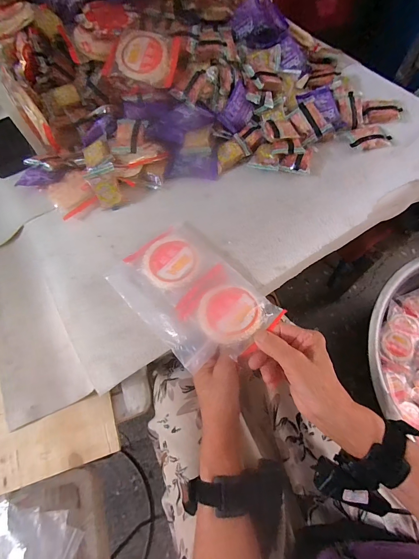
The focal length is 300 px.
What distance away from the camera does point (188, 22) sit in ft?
1.645

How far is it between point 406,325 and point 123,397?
0.744 meters

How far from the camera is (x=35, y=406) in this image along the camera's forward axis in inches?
15.74

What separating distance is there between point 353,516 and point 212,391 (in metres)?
0.224

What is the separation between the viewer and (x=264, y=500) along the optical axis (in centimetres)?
33.8

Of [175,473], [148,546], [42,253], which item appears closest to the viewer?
[175,473]

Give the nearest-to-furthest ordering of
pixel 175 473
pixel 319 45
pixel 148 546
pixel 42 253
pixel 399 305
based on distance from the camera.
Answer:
1. pixel 175 473
2. pixel 42 253
3. pixel 319 45
4. pixel 148 546
5. pixel 399 305

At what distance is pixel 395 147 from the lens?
485 mm

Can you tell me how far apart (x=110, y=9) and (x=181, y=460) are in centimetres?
68.0

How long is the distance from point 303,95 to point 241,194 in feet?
0.658

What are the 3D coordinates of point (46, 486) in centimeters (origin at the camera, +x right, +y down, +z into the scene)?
(-22.9, 29.1, 41.7)

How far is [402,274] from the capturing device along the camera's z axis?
779 mm

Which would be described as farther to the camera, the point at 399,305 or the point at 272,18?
the point at 399,305

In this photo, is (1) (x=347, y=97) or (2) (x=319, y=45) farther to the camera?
(2) (x=319, y=45)

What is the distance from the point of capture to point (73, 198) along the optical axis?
48.3 cm

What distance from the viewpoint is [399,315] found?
807mm

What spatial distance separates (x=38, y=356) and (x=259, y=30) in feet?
2.074

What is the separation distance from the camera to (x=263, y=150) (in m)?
0.479

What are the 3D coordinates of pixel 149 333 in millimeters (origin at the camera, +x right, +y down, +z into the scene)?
(-75, 68, 373)

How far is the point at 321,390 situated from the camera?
0.304 meters

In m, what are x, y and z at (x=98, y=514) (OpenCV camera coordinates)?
(-0.161, 0.340, 0.431)

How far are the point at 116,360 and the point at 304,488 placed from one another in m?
0.284

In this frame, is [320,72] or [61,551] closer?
[61,551]
